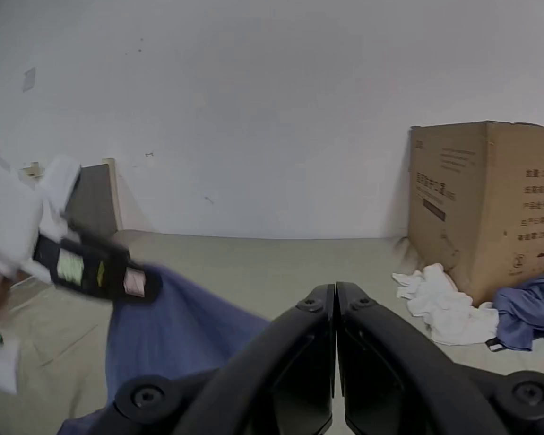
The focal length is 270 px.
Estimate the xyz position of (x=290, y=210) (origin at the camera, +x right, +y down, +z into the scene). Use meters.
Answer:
(0.080, -0.032, 1.189)

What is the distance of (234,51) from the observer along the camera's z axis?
1.04 m

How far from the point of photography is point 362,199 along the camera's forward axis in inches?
43.71

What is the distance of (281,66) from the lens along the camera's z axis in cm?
101.8

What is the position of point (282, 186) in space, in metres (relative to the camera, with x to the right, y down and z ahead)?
(0.046, -0.133, 1.166)

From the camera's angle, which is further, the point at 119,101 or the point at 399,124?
the point at 119,101

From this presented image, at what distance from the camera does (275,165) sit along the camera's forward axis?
3.761 ft

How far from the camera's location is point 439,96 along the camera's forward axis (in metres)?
0.90

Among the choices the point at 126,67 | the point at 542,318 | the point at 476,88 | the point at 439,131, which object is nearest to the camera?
the point at 542,318

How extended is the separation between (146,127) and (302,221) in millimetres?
898

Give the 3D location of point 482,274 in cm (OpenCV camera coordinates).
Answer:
(49.5, 16.6, 50.9)

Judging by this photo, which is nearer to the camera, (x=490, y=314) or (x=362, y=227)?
(x=490, y=314)

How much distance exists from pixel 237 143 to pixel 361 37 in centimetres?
71.3

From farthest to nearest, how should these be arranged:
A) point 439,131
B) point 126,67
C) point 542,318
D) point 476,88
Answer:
1. point 126,67
2. point 476,88
3. point 439,131
4. point 542,318

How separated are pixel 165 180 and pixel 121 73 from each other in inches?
25.29

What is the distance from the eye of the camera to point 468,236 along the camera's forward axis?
0.54 metres

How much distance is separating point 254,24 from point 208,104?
0.41m

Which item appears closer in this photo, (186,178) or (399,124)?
(399,124)

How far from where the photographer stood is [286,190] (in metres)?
1.17

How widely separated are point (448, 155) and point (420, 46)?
24.00 inches

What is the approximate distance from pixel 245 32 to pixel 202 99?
358 mm

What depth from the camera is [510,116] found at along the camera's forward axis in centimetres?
83.0

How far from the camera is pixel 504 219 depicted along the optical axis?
45.6 cm
